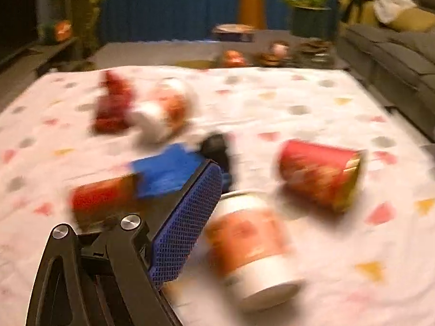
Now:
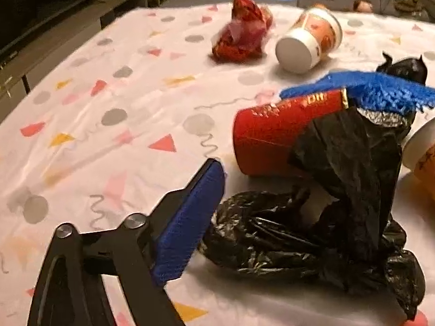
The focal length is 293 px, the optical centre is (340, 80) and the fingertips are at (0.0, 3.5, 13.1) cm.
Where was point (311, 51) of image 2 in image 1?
[159, 123]
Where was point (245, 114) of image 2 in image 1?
[74, 190]
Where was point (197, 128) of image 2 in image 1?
[64, 197]
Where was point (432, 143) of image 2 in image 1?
[208, 224]
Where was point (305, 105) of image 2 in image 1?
[104, 191]
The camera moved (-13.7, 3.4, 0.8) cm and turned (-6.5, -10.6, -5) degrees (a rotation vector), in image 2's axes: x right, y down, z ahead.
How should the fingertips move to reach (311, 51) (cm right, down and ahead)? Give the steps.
Match in image 1: (159, 123)
Lens distortion: too large to triangulate
Depth by eye ≈ 34.9 cm
Right of the camera = (x - centre x) × depth / focal length = (311 - 340) × 34.9 / 293 = -3.5 cm
Down from the camera = (y - centre y) × depth / focal length = (51 - 80) × 34.9 / 293 = -3.5 cm
From the fingertips = (right, down, depth) - fingertips = (-3.5, -3.5, 34.9) - (0.0, 3.5, 13.1) = (-3.5, -7.0, 21.8) cm
Between the fingers? no
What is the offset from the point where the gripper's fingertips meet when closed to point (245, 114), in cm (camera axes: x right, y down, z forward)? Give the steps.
Match in image 1: (74, 190)
Lens distortion: too large to triangulate
Depth by eye ≈ 20.2 cm
Right of the camera ≈ -6.8 cm
Down from the camera ≈ 2.4 cm
From the fingertips = (right, down, depth) - fingertips = (-6.8, 2.4, 20.2) - (0.0, 3.5, 13.1) = (-6.8, -1.1, 7.1) cm
Between the fingers? no
